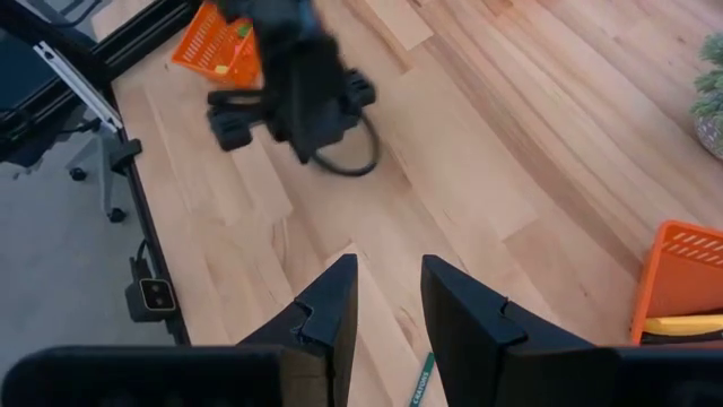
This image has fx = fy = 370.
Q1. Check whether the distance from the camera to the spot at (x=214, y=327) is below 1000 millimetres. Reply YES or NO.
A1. YES

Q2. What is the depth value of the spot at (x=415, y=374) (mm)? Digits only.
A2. 369

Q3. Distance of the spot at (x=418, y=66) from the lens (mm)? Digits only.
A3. 471

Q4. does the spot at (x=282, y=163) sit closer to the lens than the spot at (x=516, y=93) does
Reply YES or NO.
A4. NO

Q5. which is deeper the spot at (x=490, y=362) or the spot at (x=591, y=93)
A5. spot at (x=591, y=93)

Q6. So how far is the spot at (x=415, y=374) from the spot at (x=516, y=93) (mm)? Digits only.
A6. 330

